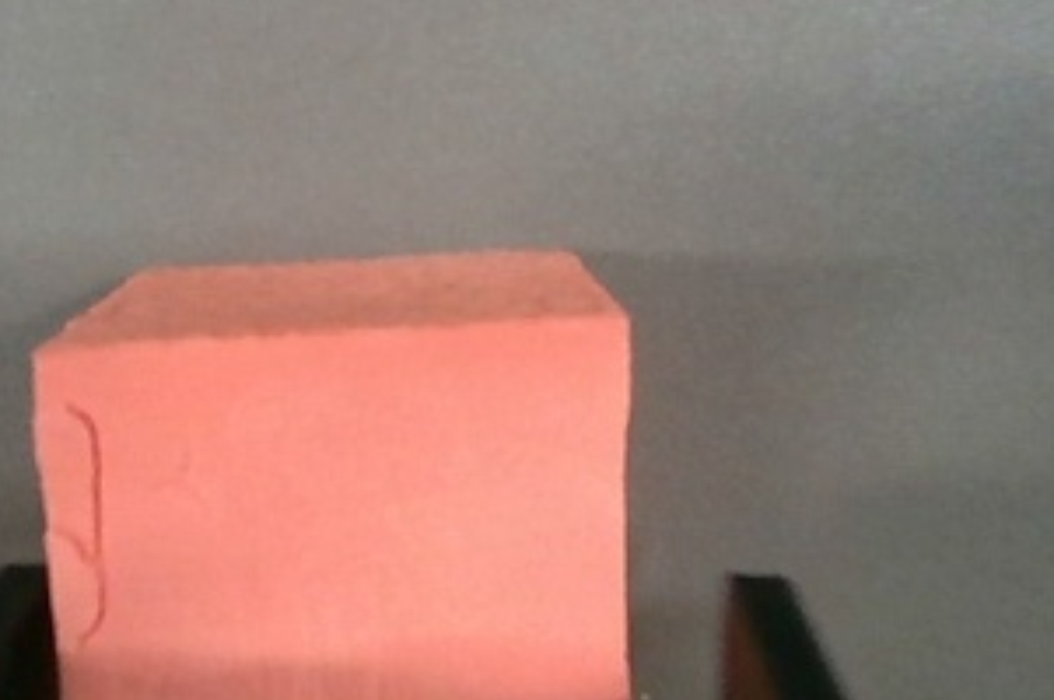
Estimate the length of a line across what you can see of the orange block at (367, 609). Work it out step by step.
Real span: about 5.4 cm
Endpoints: (56, 626), (626, 596)
Span in the image = sqrt((626 - 56)^2 + (626 - 596)^2) = 571 px
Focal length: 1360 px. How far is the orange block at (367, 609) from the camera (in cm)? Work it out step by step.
Distance = focal length * real span / span in the image = 1360 * 5.4 / 571 = 12.9 cm
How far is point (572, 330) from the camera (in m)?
0.128
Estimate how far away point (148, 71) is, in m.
0.181
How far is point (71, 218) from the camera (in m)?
0.181
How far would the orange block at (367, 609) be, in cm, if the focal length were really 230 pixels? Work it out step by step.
Distance = focal length * real span / span in the image = 230 * 5.4 / 571 = 2.2 cm
